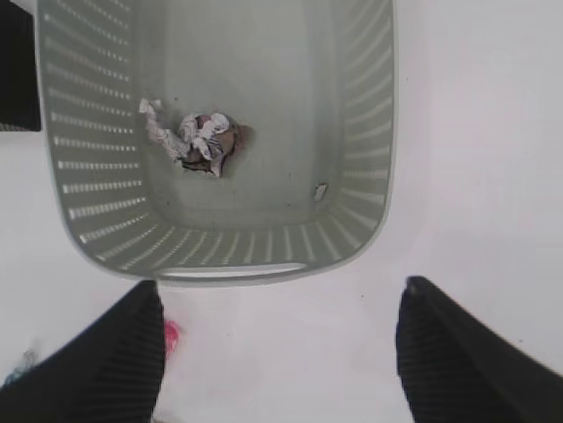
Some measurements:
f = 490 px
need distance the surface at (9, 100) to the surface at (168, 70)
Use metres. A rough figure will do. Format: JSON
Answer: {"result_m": 0.09}
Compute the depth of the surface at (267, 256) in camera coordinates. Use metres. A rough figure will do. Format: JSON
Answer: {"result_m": 0.25}
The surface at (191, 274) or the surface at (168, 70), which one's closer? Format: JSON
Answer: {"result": "surface at (191, 274)"}
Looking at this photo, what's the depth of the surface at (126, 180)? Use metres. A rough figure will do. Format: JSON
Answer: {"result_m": 0.28}
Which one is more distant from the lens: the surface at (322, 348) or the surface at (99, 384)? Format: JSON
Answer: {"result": "surface at (322, 348)"}
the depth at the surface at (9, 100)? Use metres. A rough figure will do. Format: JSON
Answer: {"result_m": 0.28}
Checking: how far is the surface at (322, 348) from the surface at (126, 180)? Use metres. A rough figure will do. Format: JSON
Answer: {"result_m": 0.16}
